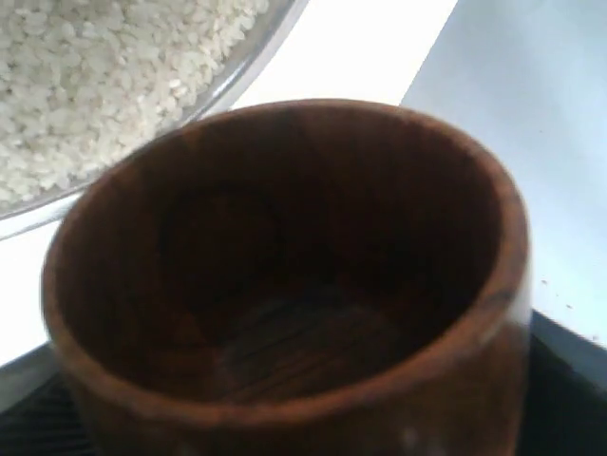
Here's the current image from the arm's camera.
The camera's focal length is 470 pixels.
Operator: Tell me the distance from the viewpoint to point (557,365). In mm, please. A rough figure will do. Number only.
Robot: 74
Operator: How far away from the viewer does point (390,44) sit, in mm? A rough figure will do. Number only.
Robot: 260
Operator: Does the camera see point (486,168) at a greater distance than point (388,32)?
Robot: no
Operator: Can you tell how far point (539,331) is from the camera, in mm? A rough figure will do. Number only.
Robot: 80
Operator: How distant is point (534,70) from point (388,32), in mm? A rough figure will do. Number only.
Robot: 264
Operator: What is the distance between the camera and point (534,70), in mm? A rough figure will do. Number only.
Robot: 446
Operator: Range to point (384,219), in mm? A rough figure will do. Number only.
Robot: 108
